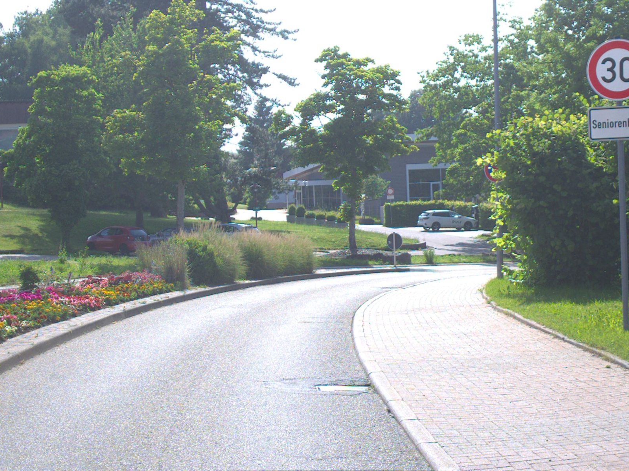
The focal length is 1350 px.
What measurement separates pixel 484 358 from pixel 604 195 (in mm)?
8672

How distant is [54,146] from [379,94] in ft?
59.6

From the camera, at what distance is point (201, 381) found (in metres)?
12.6

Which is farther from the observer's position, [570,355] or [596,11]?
[596,11]

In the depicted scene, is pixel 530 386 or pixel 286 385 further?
pixel 286 385

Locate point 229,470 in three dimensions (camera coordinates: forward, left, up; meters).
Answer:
(8.25, 0.52, -1.43)

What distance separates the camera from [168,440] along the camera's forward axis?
30.7 feet

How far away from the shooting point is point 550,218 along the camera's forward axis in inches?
873

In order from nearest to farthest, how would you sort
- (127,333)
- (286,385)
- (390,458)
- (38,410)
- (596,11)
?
(390,458) → (38,410) → (286,385) → (127,333) → (596,11)

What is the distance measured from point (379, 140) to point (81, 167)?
15.1 meters

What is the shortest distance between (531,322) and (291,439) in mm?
8455

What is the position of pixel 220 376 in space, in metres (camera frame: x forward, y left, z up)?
(13.06, 0.91, -1.36)

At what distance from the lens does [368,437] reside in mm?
9393

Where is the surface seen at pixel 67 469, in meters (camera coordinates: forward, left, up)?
(8.25, 1.51, -1.43)

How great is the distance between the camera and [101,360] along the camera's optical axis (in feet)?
48.3

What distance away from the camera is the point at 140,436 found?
31.3 ft

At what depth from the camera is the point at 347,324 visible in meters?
19.9

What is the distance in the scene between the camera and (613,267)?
22.2 meters

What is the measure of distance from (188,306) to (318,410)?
1380cm

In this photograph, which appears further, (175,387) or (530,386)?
(175,387)

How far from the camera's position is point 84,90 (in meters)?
65.7

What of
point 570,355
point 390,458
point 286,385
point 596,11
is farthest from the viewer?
point 596,11

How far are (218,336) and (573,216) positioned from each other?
23.6 ft
